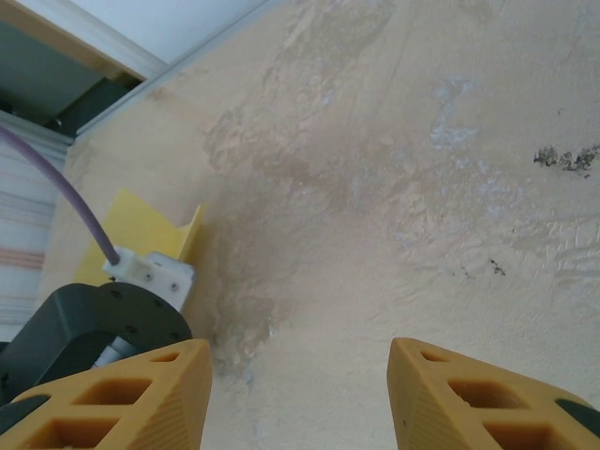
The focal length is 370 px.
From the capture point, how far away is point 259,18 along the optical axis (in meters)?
0.441

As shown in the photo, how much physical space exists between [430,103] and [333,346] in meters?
0.196

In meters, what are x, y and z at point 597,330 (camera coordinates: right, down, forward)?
(0.153, 0.055, 0.187)

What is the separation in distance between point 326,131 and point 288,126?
0.050 meters

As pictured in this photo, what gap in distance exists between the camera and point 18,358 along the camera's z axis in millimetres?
169

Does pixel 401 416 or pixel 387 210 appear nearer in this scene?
pixel 401 416

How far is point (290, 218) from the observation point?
33.2cm

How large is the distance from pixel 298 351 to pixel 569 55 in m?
0.273

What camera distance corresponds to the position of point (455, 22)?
279mm

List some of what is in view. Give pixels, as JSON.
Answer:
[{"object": "paper", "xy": [141, 227]}]

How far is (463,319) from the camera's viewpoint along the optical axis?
0.226 meters

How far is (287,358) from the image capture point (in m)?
0.298

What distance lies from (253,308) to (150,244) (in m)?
0.138

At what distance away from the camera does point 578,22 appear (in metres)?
0.227

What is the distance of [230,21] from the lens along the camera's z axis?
521mm

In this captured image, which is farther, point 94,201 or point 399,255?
point 94,201

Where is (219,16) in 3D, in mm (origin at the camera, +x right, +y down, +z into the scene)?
(-111, -294, 523)
